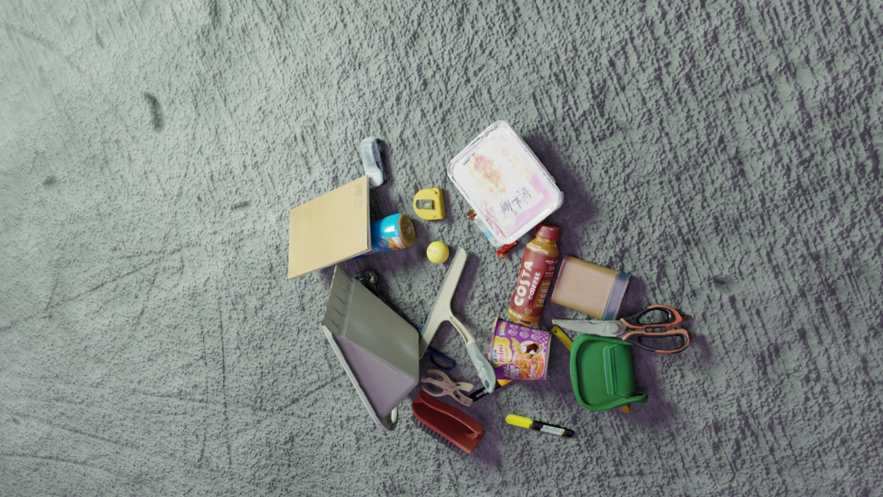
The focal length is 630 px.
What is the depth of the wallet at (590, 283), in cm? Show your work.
Opposite edges: (556, 278), (623, 299)
Real span across the view ≈ 11.7 cm
Span in pixels = √((623 - 556)² + (299 - 278)²) = 70 px
Distance = focal length × real span / span in pixels = 630 × 11.7 / 70 = 105.3 cm
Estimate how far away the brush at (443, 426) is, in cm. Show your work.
Opposite edges: (411, 405), (479, 441)
Real span across the view ≈ 14.7 cm
Span in pixels = √((479 - 411)² + (441 - 405)²) = 77 px
Distance = focal length × real span / span in pixels = 630 × 14.7 / 77 = 120.3 cm
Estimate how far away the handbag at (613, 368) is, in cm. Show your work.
Opposite edges: (574, 393), (646, 394)
Real span across the view ≈ 11.9 cm
Span in pixels = √((646 - 574)² + (394 - 393)²) = 72 px
Distance = focal length × real span / span in pixels = 630 × 11.9 / 72 = 104.1 cm
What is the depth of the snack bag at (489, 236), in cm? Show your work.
Opposite edges: (466, 213), (513, 247)
Real span across the view ≈ 10.1 cm
Span in pixels = √((513 - 466)² + (247 - 213)²) = 58 px
Distance = focal length × real span / span in pixels = 630 × 10.1 / 58 = 109.7 cm
